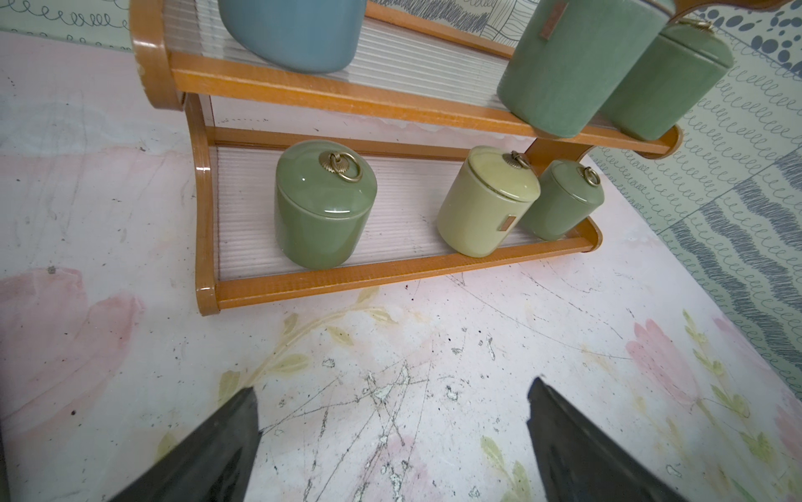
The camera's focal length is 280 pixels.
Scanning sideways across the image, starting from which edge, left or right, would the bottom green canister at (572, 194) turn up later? left
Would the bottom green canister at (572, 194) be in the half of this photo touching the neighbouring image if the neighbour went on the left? no
